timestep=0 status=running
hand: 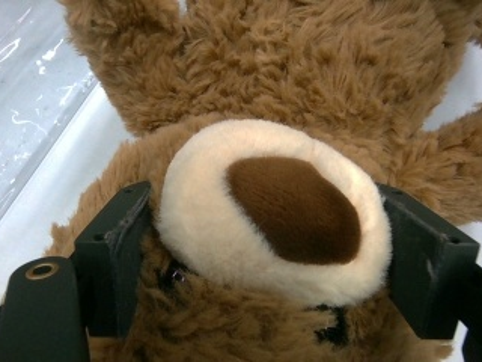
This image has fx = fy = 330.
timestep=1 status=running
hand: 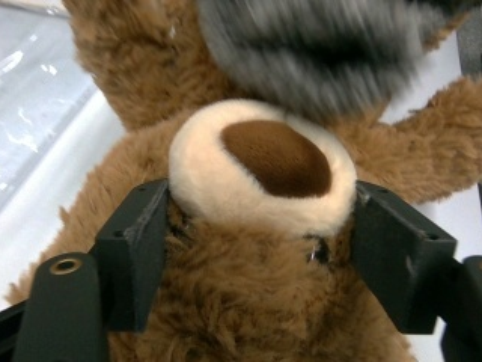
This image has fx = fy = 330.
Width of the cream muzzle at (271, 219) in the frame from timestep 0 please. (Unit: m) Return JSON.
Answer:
{"estimate_m": 0.061}
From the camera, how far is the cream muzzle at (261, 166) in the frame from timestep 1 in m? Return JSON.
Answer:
{"estimate_m": 0.094}
